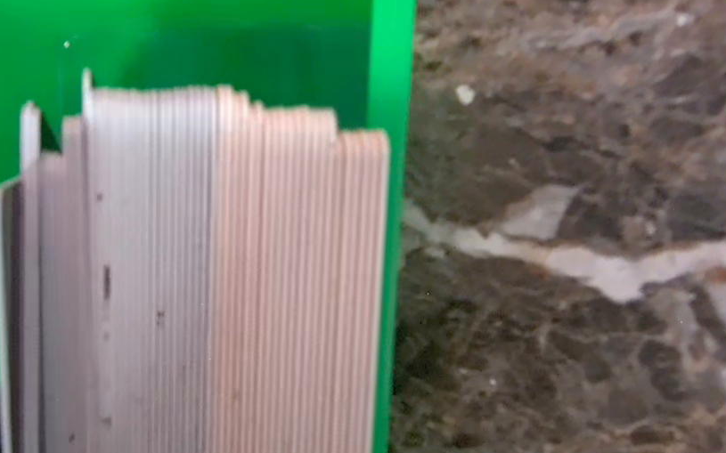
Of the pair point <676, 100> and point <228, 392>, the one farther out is point <676, 100>.
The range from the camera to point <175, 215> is 7.7 cm.
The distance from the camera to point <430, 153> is 11.6 cm.
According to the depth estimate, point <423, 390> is 11.8 cm from the camera.
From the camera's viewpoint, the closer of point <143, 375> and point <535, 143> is point <143, 375>.
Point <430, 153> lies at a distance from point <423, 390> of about 4.3 cm.
